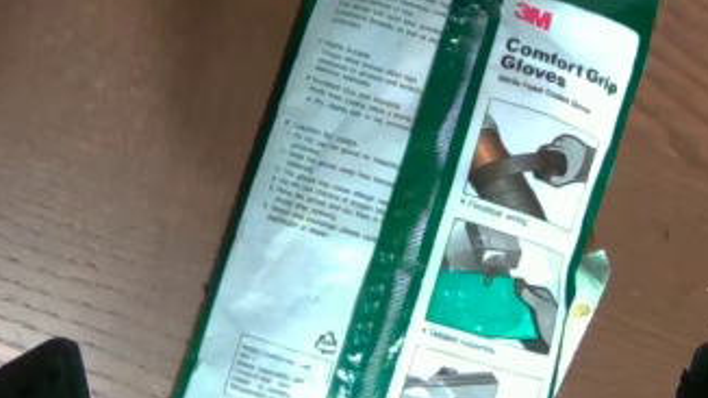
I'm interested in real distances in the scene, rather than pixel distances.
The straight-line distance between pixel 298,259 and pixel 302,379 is four centimetres.
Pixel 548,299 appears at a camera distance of twenty-seven centimetres.
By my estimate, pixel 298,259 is twenty-six centimetres from the camera.
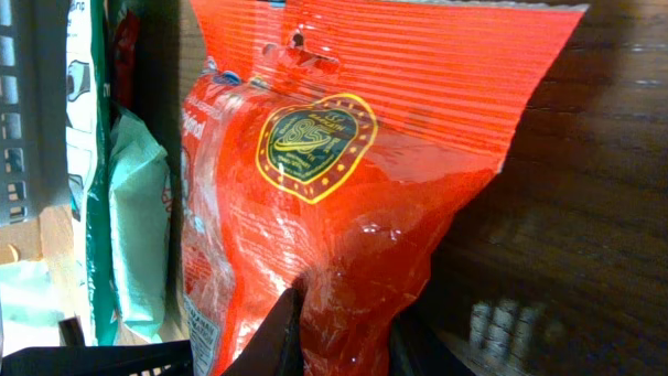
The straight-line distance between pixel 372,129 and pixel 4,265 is ninety-nine centimetres.
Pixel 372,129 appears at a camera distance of eight centimetres.
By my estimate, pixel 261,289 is ten centimetres from the camera.
